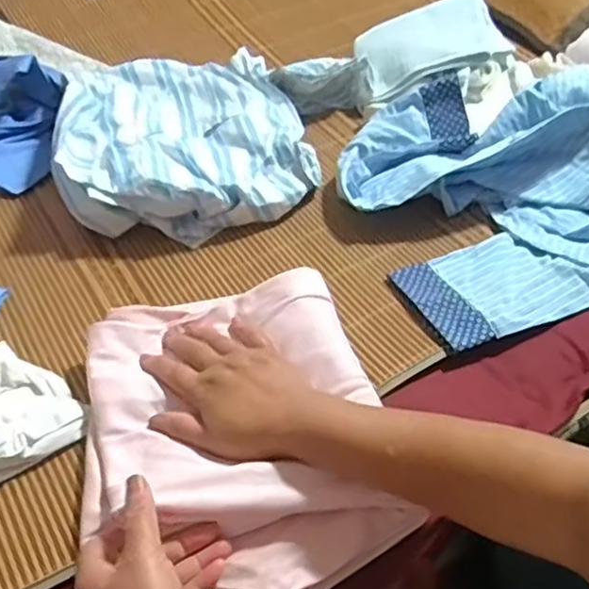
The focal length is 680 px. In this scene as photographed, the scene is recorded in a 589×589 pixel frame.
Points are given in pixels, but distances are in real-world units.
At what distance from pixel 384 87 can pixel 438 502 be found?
2.046ft

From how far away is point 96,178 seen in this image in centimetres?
72.4

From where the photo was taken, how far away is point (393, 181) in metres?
0.756

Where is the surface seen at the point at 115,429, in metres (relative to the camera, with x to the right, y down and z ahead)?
(-0.141, 0.110, 0.553)

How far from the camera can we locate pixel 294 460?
504 mm

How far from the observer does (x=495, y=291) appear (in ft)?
2.147

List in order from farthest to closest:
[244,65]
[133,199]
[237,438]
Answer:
[244,65]
[133,199]
[237,438]

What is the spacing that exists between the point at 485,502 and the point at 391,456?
0.071 meters

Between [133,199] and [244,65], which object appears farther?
[244,65]

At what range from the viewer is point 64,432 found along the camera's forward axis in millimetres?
568

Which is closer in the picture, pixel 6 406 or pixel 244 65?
pixel 6 406

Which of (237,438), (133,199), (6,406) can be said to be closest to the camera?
(237,438)

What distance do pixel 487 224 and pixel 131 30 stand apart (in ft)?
2.204

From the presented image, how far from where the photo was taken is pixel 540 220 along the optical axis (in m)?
0.724

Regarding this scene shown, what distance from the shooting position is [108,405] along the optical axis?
561mm

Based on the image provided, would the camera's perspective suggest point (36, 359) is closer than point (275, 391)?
No

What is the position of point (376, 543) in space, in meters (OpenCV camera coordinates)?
(0.066, 0.196, 0.515)

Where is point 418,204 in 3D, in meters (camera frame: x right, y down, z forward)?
(0.146, -0.102, 0.776)

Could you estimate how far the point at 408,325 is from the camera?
2.092 feet

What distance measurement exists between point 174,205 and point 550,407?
0.421m

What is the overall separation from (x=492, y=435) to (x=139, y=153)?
0.482 metres

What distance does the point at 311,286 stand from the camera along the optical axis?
637mm

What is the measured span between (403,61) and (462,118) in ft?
0.462
